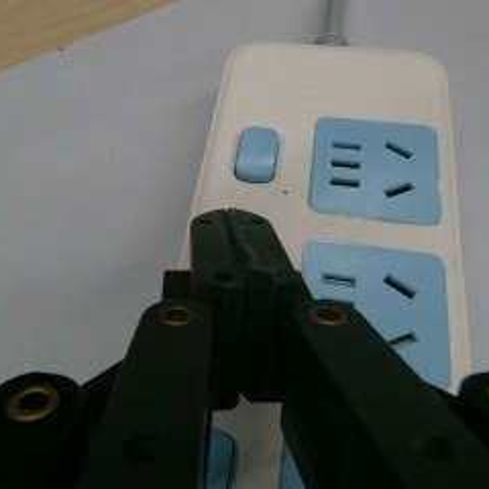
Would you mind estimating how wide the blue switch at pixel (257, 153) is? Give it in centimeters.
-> 1.1 centimetres.
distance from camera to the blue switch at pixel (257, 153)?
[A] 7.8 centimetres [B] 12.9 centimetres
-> [B]
